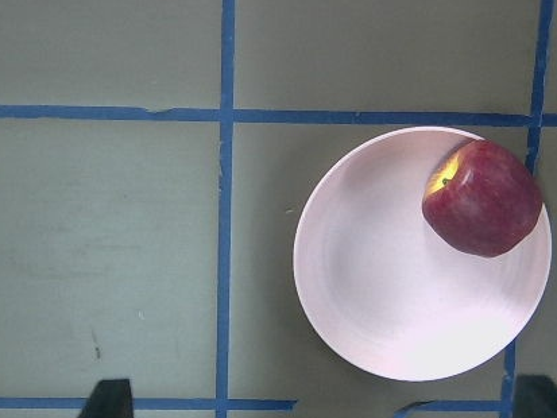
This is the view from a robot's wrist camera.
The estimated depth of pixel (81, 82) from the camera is 18.9 in.
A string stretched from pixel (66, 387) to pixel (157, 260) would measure 5.2 in.
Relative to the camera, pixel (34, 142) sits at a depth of 19.1 in.
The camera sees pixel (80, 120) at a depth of 19.1 in.
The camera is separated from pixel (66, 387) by 20.2 in.
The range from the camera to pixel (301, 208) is 19.6 in.
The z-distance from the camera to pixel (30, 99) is 18.9 in.
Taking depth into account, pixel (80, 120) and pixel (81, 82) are 1.1 in apart.
